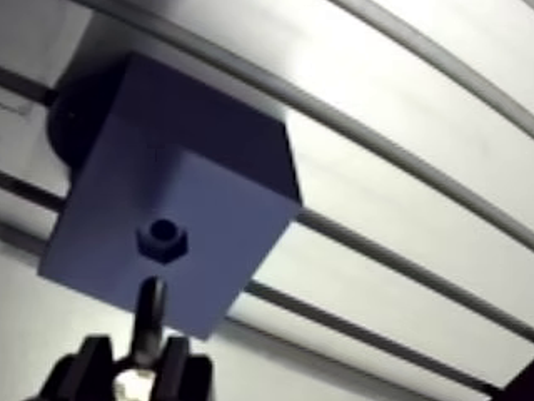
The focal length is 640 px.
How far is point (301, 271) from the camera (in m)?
0.329
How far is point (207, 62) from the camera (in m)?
0.259
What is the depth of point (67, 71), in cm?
25.5
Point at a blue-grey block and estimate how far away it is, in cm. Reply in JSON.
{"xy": [174, 152], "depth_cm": 20.7}
